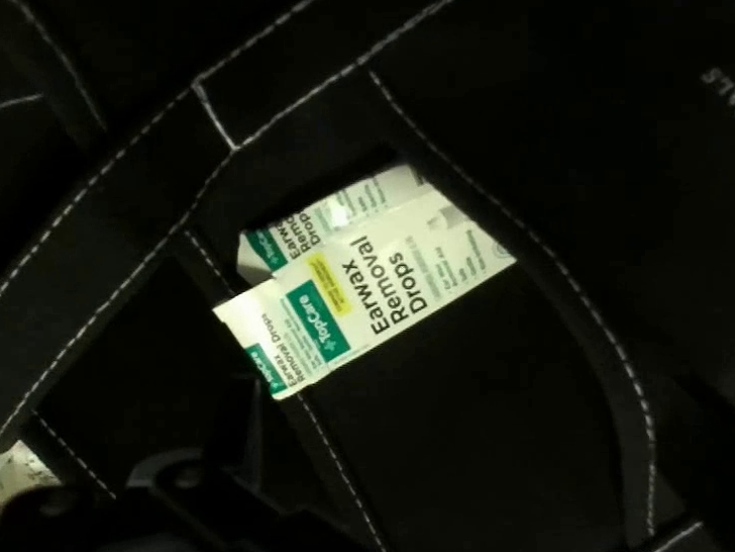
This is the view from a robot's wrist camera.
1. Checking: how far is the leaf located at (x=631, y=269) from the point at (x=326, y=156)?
no leaf visible
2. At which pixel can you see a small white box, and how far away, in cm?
(x=379, y=285), 25.1 centimetres
